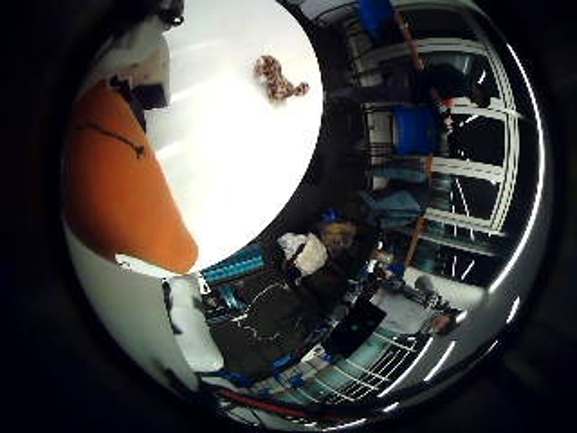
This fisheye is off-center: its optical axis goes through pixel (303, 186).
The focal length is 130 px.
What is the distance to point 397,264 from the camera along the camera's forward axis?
5.055 feet

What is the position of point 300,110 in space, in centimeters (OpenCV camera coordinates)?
(-2.3, -23.9, 41.3)

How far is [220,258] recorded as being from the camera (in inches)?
12.22

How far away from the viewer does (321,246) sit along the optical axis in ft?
4.074

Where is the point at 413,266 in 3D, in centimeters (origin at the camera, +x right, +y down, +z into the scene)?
(224.4, 174.3, 204.6)

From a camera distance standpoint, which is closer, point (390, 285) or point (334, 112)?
point (390, 285)

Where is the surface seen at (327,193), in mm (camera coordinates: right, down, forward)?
(241, 127, 1606)

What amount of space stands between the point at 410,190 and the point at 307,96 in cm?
118.1

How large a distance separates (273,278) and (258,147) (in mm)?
1484

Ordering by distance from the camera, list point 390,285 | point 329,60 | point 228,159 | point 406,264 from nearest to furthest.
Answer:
point 228,159, point 390,285, point 329,60, point 406,264

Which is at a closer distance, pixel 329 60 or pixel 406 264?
pixel 329 60

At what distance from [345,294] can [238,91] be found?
1154 mm

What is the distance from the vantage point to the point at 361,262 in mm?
812

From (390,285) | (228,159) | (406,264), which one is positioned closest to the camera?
(228,159)

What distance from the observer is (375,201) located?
116.8 cm

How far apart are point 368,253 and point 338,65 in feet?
7.309

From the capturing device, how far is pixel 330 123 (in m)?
1.501

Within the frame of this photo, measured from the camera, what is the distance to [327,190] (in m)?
1.599

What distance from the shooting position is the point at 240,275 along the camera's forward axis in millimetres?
424

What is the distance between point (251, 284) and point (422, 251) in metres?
3.147

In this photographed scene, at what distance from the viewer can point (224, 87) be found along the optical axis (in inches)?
10.21

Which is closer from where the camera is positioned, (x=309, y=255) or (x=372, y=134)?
(x=309, y=255)

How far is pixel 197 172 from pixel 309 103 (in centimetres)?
40.4
